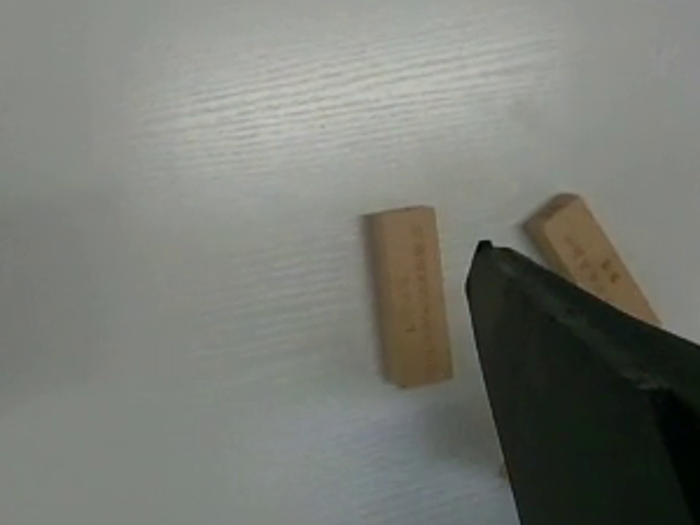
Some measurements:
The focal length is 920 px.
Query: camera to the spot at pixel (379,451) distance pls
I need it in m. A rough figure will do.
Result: approx. 0.41 m
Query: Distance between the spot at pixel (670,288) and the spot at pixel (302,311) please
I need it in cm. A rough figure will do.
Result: approx. 18 cm
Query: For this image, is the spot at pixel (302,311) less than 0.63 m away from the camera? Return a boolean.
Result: true
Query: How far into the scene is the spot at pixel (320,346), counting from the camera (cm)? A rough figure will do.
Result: approx. 40 cm
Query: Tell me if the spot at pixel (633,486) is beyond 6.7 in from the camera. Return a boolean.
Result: false
